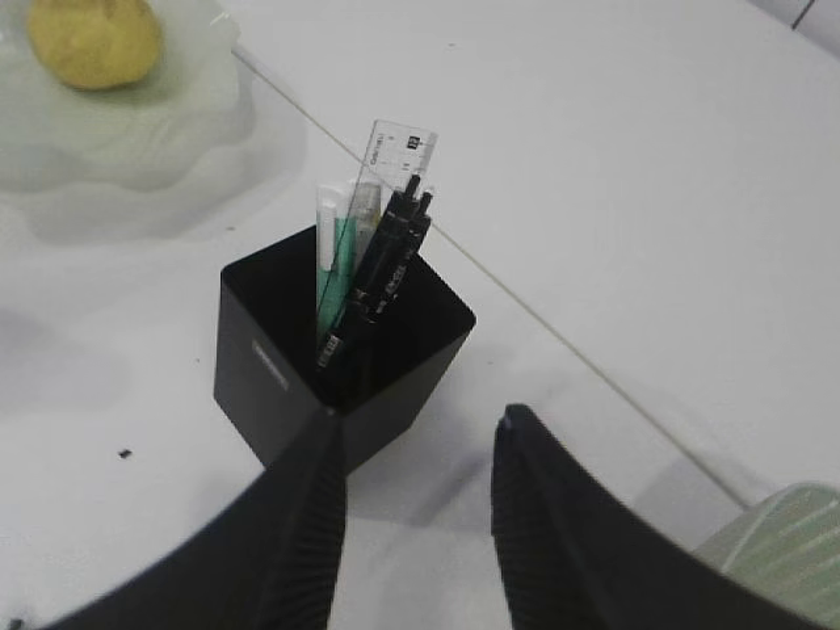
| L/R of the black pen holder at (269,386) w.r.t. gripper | Left. |
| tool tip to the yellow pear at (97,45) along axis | 31.0 cm. |
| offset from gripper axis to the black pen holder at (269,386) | Left by 5.4 cm and down by 6.2 cm. |
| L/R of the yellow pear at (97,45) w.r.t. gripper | Left. |
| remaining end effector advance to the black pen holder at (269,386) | 11.1 cm. |
